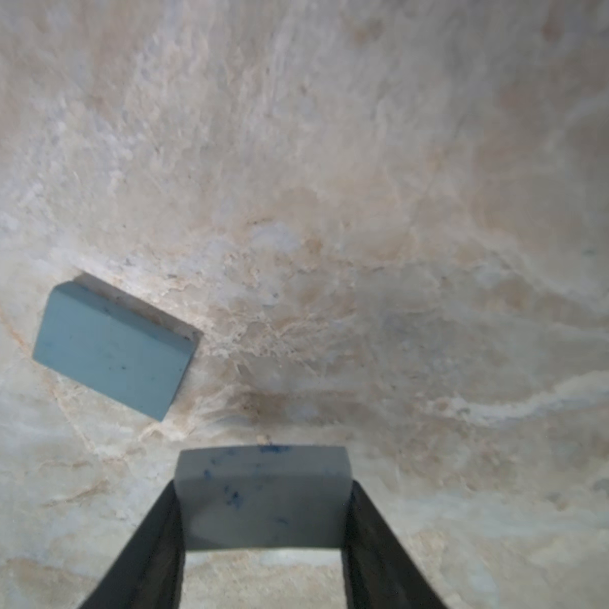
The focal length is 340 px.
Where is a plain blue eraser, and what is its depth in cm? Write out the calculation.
Location: (115, 348)
Opposite edges: (43, 316), (180, 382)
Size in pixels = √((180 - 43)² + (382 - 316)²) = 152 px
True size ≈ 4.3 cm
Distance from the camera = focal length · true size / size in pixels = 340 · 4.3 / 152 = 9.6 cm
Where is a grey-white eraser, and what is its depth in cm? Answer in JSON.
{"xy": [260, 475], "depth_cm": 8.1}
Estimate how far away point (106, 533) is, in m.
0.134
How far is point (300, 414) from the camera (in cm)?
11.4
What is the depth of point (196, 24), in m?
0.086
